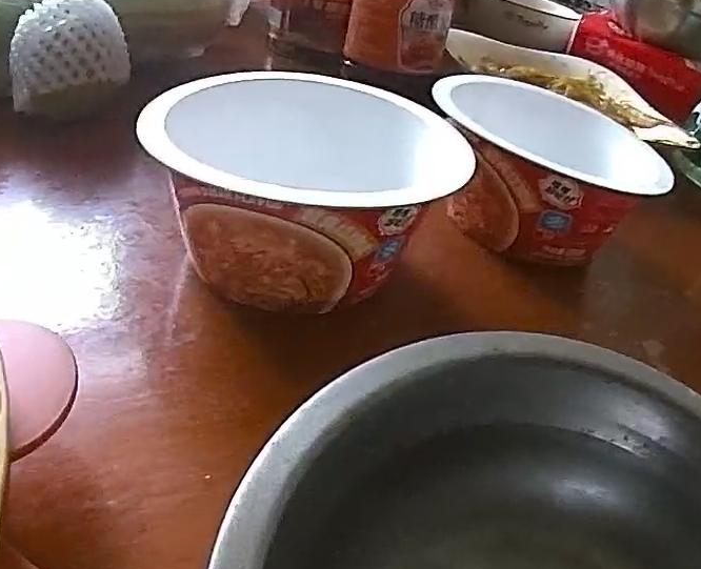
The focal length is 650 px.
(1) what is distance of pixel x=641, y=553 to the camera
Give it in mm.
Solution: About 139 millimeters.
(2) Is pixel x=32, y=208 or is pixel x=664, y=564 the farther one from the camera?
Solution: Pixel x=32, y=208.
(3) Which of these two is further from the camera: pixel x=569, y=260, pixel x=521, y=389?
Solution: Pixel x=569, y=260.
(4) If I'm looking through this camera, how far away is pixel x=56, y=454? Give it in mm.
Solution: About 155 millimeters.
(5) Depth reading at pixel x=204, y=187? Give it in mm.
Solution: About 183 millimeters.
